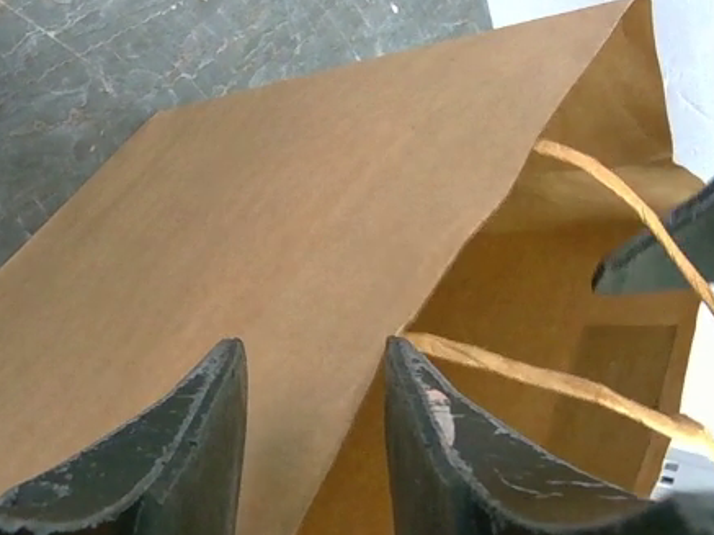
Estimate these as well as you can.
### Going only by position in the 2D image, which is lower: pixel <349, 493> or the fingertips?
pixel <349, 493>

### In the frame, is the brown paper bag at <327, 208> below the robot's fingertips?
no

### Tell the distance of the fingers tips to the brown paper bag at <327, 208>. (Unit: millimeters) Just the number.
87

